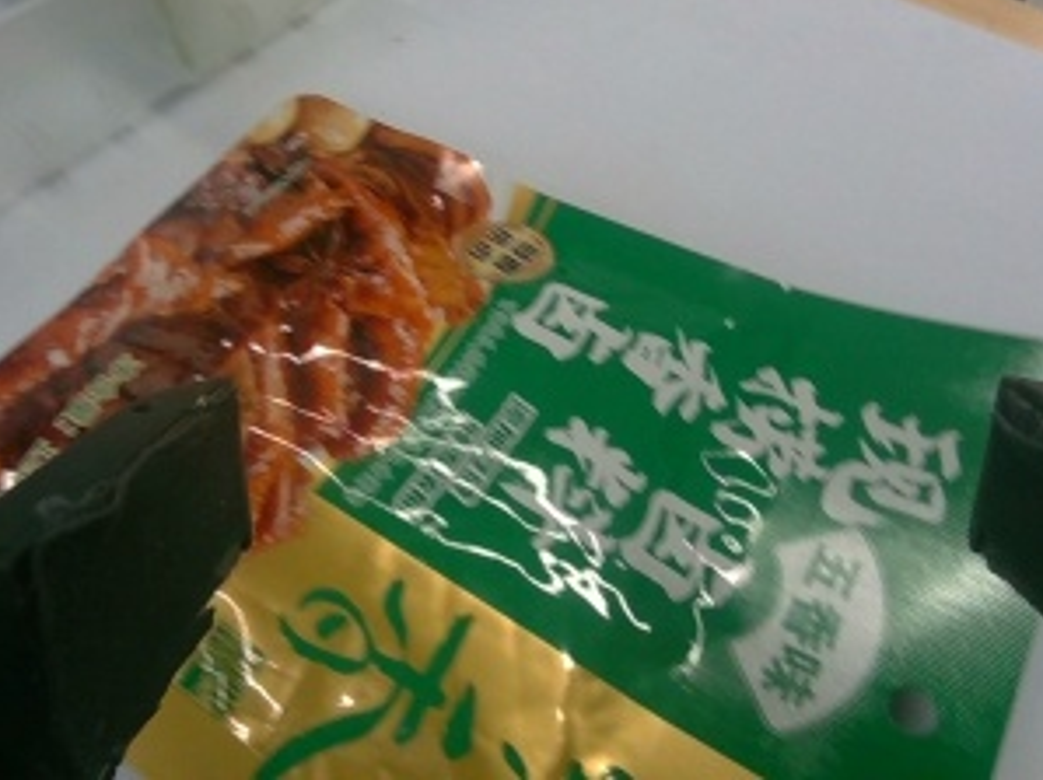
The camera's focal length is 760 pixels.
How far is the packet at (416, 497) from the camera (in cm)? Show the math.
Actual size: about 23.0 cm
Edge pixels: (3, 360), (1013, 696)
Size in the image = sqrt((1013 - 3)^2 + (696 - 360)^2) = 1064 px
Depth = focal length * actual size / size in the image = 760 * 23.0 / 1064 = 16.4 cm
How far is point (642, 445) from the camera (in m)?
0.17
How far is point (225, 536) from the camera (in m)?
0.08
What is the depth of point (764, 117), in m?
0.24
